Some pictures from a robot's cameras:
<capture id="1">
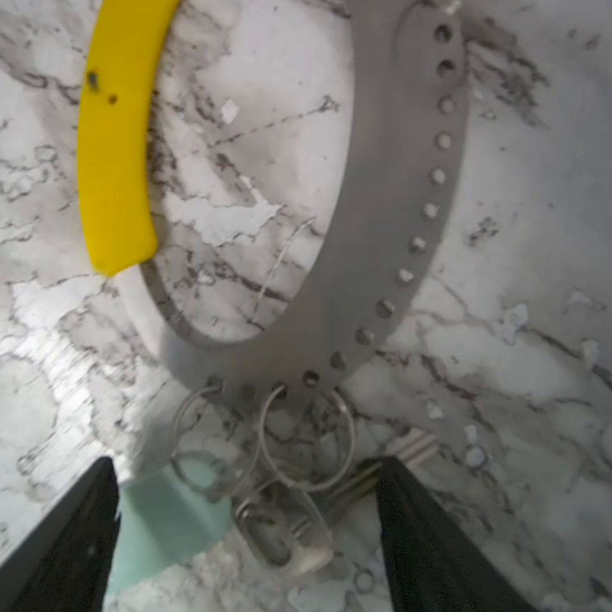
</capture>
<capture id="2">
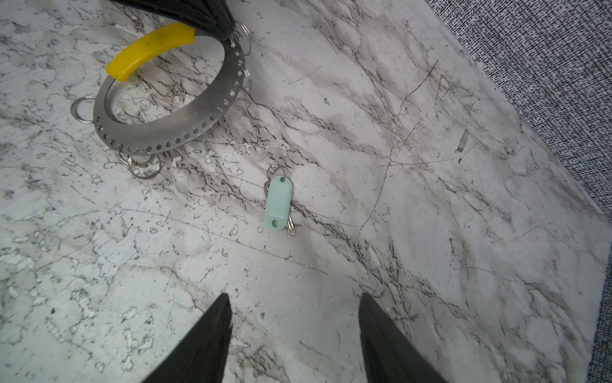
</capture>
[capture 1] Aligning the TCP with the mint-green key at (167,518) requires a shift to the left.
